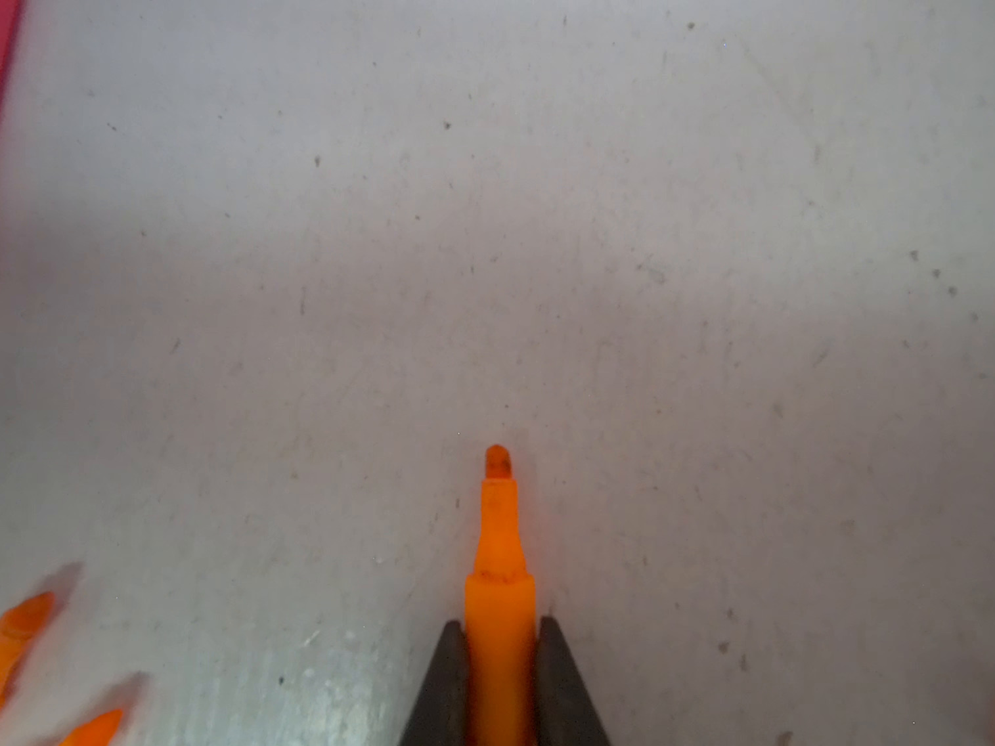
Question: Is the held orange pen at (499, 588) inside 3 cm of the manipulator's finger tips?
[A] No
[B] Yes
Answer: B

